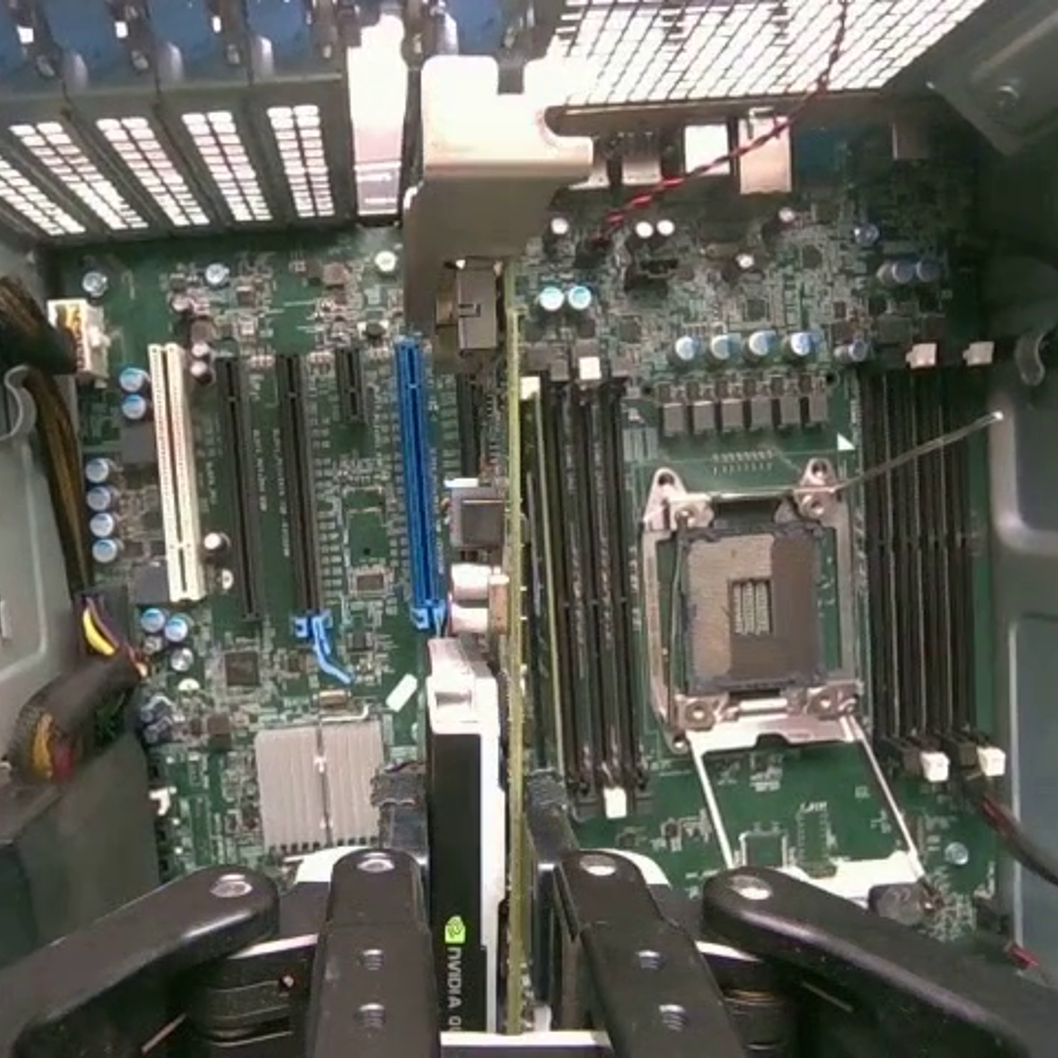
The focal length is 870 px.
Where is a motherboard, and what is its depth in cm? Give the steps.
Pixel: (732, 353)
Edges: (128, 601), (984, 524)
Span in pixels = √((984 - 128)² + (601 - 524)²) = 859 px
Real span ≈ 30.9 cm
Distance from the camera = focal length · real span / span in pixels = 870 · 30.9 / 859 = 31.3 cm
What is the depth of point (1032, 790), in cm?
30.6
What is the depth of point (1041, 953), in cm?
30.8
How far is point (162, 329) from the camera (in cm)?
30.0
